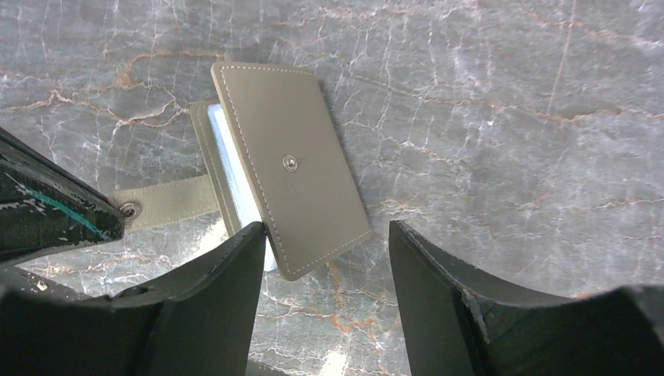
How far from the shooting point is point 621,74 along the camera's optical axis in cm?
21.6

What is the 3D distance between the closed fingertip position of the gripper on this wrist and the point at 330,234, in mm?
25

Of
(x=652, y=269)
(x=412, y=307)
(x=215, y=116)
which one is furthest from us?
(x=652, y=269)

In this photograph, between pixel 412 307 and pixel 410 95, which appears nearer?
pixel 412 307

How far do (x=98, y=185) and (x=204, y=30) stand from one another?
121 mm

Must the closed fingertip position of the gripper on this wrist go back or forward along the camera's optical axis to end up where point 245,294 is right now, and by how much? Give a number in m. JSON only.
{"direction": "back", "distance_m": 0.032}

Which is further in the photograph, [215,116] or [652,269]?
[652,269]

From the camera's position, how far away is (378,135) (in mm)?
215

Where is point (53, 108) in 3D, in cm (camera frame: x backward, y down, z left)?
(-21.8, -5.3, 18.0)

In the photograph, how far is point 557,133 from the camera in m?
0.214

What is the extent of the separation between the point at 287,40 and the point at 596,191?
21.9 cm

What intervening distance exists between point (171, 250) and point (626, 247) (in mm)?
286

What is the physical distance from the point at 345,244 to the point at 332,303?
0.051m

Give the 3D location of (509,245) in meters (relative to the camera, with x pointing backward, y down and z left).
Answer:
(-0.211, 0.035, -0.112)

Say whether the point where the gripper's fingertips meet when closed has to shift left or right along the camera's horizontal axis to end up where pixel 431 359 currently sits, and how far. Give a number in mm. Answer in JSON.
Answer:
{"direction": "right", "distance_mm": 29}

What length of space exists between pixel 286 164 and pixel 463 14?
15.8 centimetres

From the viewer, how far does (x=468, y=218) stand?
0.212 meters

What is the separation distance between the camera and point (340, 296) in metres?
0.210

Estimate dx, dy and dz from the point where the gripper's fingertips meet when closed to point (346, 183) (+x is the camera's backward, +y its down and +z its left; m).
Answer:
(-0.051, -0.020, -0.011)

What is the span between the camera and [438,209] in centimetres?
21.2

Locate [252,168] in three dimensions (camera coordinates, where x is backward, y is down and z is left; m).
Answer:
(-0.149, -0.009, 0.034)

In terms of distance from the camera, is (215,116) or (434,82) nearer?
(215,116)

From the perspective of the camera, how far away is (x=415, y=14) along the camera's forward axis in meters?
0.219

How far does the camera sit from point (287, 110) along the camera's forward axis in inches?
6.97

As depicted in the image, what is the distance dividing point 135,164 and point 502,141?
23.5 cm

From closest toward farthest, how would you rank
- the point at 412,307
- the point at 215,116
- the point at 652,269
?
the point at 412,307 < the point at 215,116 < the point at 652,269

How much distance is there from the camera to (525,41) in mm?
217
